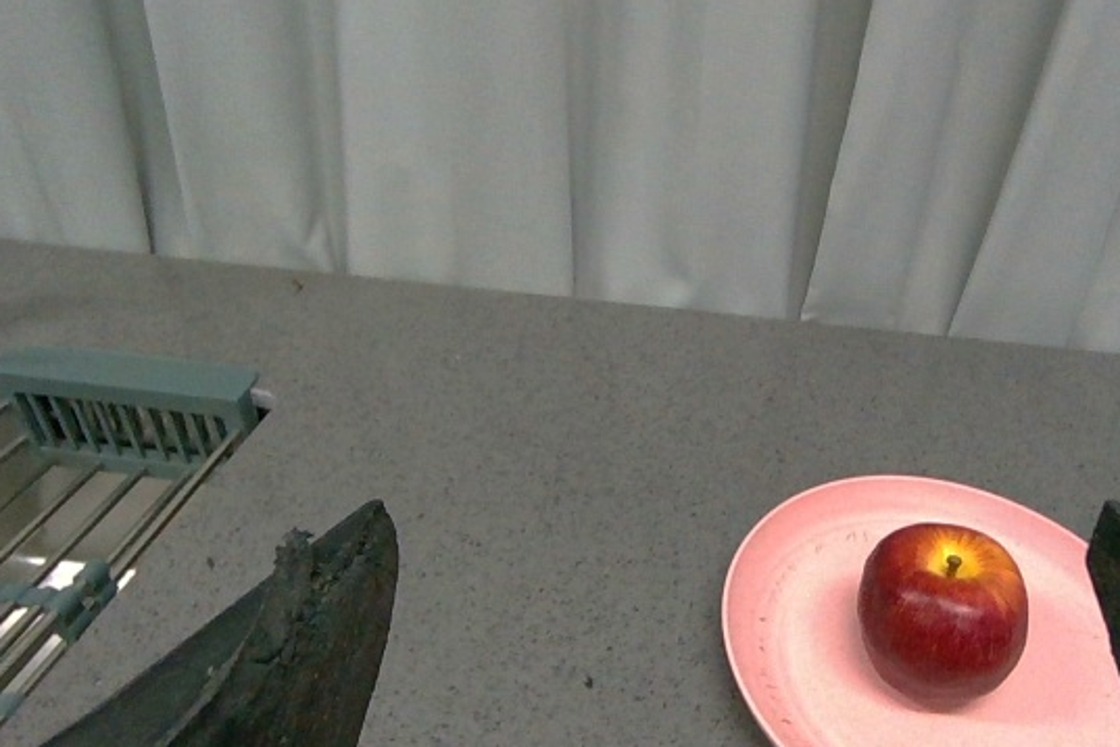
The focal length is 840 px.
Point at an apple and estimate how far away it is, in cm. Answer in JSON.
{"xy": [943, 604], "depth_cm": 36.7}
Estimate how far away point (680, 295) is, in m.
0.737
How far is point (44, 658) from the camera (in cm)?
46.4
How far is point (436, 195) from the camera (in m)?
0.710
